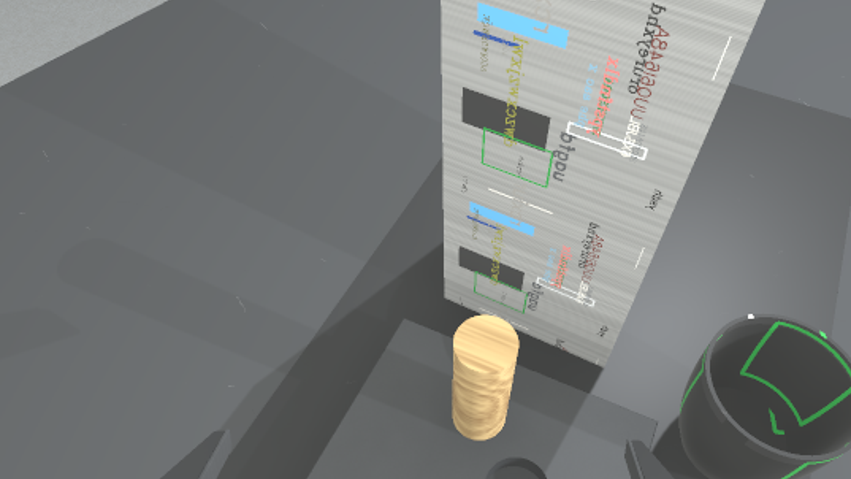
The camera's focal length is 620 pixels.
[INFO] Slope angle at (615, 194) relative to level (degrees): 90
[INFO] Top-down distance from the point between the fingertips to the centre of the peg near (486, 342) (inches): 1.7
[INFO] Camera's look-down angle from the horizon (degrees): 51
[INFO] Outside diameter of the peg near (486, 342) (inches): 0.8
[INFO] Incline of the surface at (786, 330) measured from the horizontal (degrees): 89
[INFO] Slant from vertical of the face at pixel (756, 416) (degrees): 90
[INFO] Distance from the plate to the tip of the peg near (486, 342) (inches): 2.3
